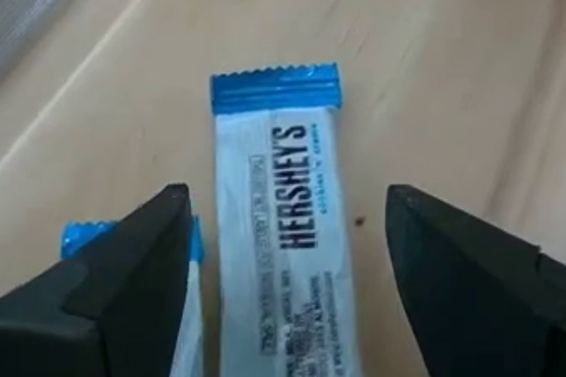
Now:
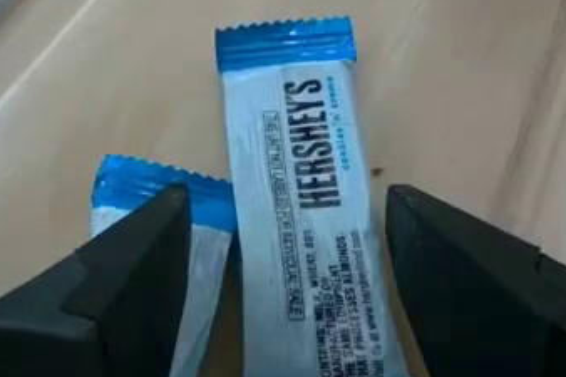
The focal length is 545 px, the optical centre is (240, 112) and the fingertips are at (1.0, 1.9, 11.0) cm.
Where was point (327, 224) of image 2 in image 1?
[303, 265]
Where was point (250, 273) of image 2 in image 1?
[229, 311]
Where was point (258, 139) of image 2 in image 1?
[244, 182]
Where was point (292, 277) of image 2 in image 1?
[267, 314]
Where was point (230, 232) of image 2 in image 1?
[213, 270]
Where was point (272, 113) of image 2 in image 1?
[258, 157]
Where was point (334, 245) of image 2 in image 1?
[308, 285]
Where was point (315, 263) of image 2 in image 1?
[290, 302]
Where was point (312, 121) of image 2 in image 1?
[295, 166]
